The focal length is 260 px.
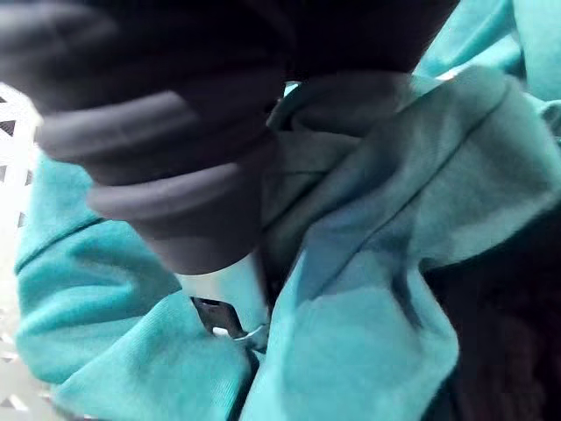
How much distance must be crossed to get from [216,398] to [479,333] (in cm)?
8.9

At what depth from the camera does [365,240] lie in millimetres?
76

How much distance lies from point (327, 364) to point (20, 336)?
98mm

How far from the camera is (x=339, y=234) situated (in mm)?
75

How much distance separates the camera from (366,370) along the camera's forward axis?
0.220ft

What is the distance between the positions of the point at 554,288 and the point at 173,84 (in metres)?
0.12

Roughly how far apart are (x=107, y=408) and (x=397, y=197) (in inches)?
4.05

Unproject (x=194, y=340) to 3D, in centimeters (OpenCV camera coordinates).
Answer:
(-2.5, 3.7, 8.2)

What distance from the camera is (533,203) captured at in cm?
7.0

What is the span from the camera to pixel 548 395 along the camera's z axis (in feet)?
0.27

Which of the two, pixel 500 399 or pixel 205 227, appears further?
pixel 500 399

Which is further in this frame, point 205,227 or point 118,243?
point 118,243

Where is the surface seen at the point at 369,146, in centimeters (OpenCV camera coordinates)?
(2.7, -2.1, 7.3)

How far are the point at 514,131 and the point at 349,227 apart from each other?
4.8cm

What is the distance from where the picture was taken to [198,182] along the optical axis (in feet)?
0.17

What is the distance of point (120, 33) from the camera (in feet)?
0.12

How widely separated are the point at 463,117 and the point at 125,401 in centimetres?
12.2

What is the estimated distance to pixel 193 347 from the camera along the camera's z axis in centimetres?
8.1

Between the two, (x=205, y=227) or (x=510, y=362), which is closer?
(x=205, y=227)

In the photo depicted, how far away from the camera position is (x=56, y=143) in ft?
0.15

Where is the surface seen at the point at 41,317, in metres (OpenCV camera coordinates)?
(-0.074, 0.031, 0.084)
